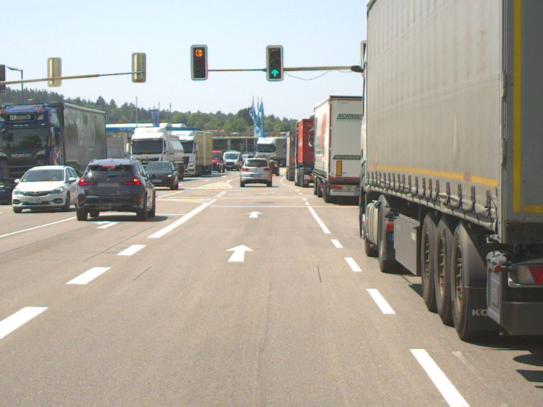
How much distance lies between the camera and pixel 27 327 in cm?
1457

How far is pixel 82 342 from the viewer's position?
13133 mm

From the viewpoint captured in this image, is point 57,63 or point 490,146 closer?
point 490,146

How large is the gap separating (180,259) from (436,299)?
7121 millimetres

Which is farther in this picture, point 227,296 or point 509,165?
point 227,296

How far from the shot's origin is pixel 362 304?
1690 cm

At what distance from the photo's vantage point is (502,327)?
1248 centimetres

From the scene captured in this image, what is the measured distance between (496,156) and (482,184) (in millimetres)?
726

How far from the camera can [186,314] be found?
15.6 metres

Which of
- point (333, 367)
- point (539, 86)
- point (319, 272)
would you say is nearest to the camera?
point (539, 86)

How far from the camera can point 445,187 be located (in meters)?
15.1

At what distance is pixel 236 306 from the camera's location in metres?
16.5

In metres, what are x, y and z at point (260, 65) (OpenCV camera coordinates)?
(-0.43, -5.30, 59.91)

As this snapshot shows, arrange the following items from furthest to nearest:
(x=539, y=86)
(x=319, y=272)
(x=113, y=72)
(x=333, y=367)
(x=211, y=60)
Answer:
(x=113, y=72) > (x=211, y=60) > (x=319, y=272) > (x=333, y=367) > (x=539, y=86)

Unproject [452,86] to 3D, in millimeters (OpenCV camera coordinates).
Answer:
(1676, -1082, 14365)

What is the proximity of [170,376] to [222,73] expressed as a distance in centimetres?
4923

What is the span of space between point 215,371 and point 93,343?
179 cm

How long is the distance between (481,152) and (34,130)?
53.0 meters

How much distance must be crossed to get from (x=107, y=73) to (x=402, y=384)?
198 feet

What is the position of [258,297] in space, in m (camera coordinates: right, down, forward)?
(-0.15, 1.06, 17.71)

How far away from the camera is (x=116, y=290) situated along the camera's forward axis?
59.7 feet

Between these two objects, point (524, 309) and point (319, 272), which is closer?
point (524, 309)

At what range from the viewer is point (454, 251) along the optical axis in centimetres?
1461
